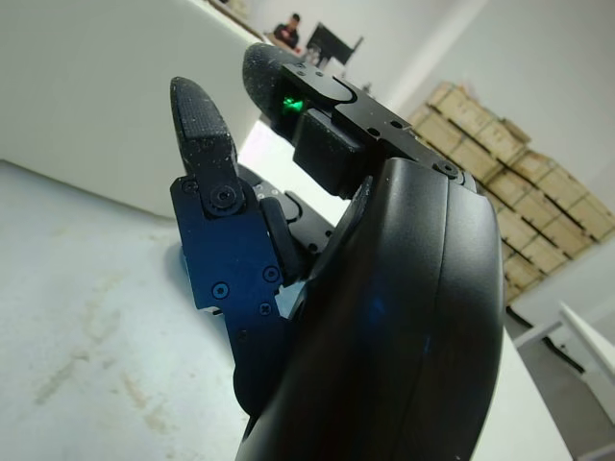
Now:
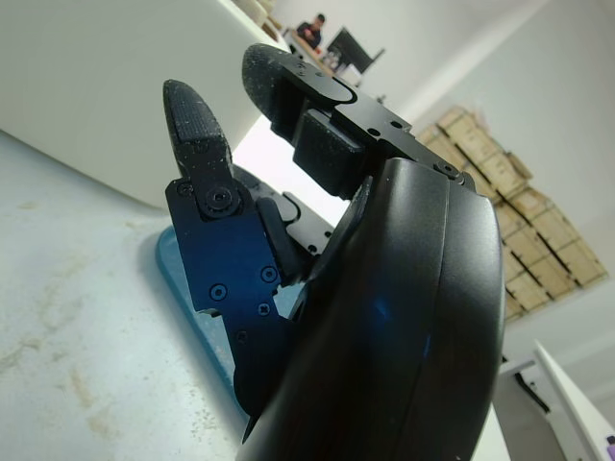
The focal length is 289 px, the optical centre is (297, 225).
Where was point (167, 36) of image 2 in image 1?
[162, 51]
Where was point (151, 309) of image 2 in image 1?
[185, 312]
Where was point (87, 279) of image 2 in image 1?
[122, 291]
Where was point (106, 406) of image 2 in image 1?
[159, 404]
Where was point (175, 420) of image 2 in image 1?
[225, 410]
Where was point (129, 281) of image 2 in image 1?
[160, 289]
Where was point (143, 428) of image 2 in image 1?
[197, 421]
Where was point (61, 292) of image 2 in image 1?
[101, 305]
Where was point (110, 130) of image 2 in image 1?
[120, 149]
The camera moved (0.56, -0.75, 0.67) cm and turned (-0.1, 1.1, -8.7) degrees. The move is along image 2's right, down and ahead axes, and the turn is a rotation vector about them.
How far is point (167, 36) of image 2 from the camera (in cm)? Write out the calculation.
In image 1: (162, 51)
Lens distortion: small
Corrected for the turn = (162, 51) rotated by (0.1, -1.1, 8.7) degrees = (183, 30)
Shift in x = 183 - 167 = 16 px
Pixels from centre = 183 - 297 = -114 px
Depth = (focal length * move right - pixels from centre * move ahead) / shift = (289 * 0.56 - (-114) * 0.67) / 16 = (161.84 - (-76.38)) / 16 = 238.22 / 16 = 14.9 cm
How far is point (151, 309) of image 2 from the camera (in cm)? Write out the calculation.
In image 1: (185, 312)
Lens distortion: small
Corrected for the turn = (185, 312) rotated by (0.1, -1.1, 8.7) degrees = (167, 294)
Shift in x = 167 - 151 = 16 px
Pixels from centre = 167 - 297 = -130 px
Depth = (focal length * move right - pixels from centre * move ahead) / shift = (289 * 0.56 - (-130) * 0.67) / 16 = (161.84 - (-87.1)) / 16 = 248.94 / 16 = 15.6 cm
